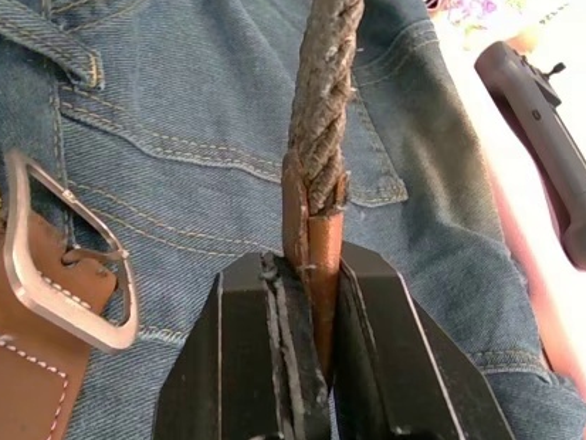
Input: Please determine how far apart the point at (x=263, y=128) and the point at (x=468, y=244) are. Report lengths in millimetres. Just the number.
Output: 123
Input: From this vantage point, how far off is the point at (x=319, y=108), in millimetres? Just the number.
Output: 76
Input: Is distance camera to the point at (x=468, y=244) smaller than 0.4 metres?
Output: Yes.
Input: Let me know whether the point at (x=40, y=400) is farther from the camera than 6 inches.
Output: No.
